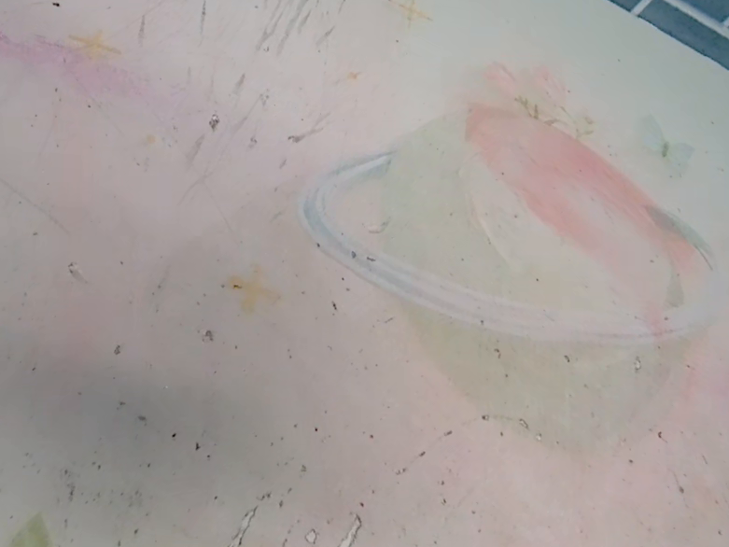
Range to the point at (433, 156)? In cm, please. Roughly is fine.
Answer: 36
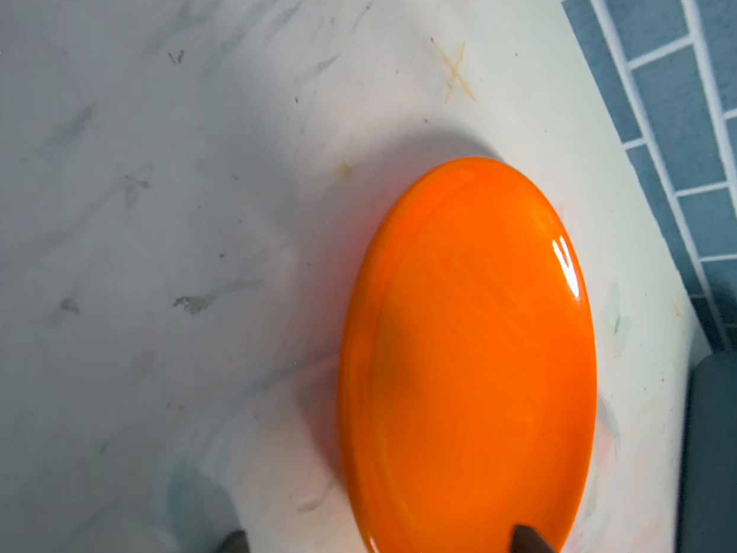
Range to the point at (480, 141)? In cm, please. Roughly is fine.
Answer: 18
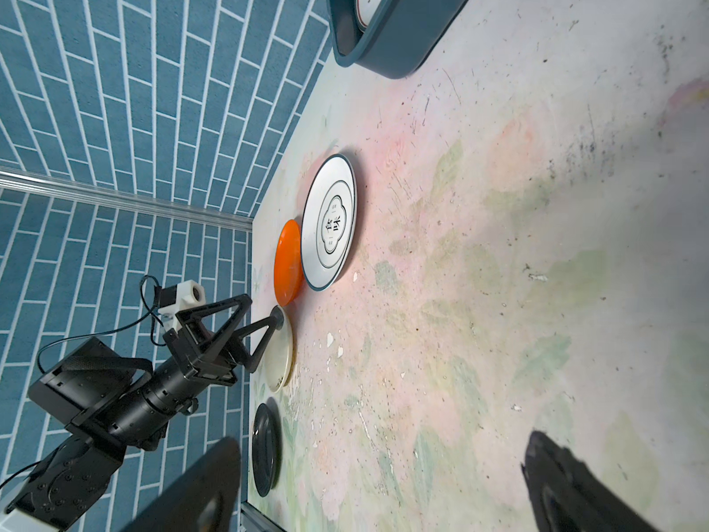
Range to the point at (414, 123)? In cm, please. Roughly is fine.
Answer: 31
